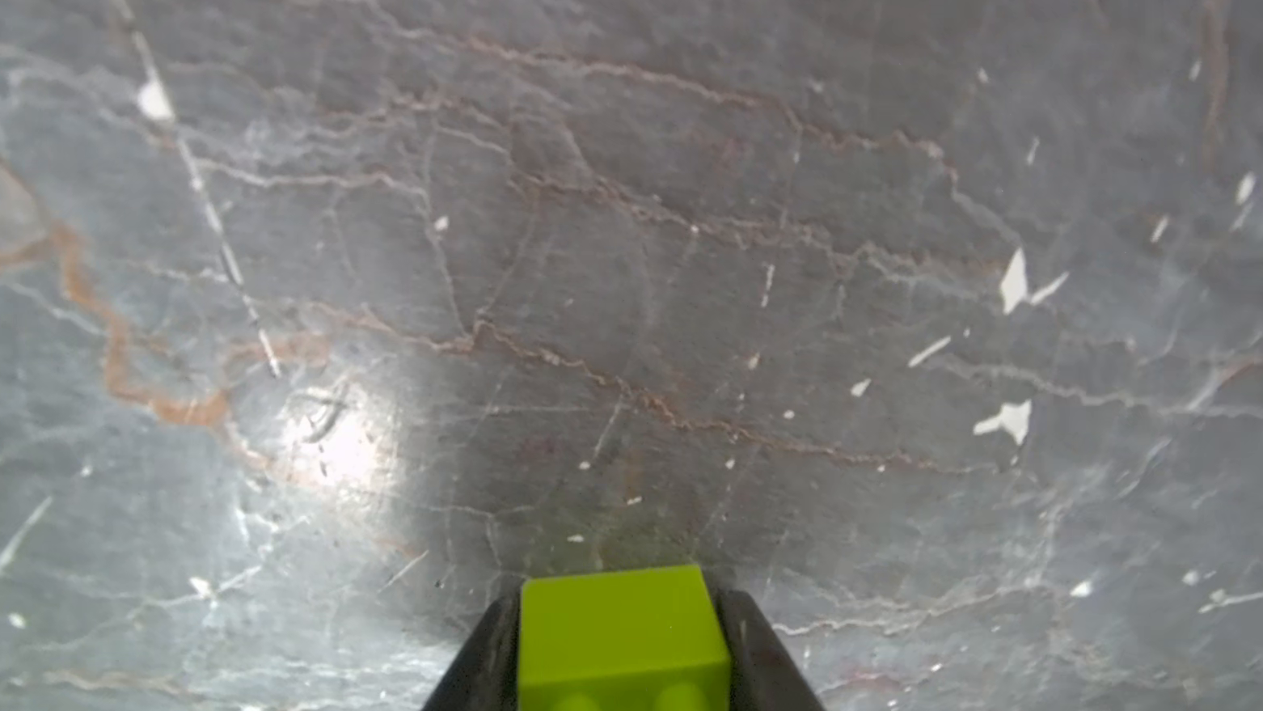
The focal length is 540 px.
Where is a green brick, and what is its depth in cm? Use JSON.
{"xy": [623, 653], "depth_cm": 7.9}
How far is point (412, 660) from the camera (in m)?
0.10
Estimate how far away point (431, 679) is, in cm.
9.7
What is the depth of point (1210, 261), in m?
0.09
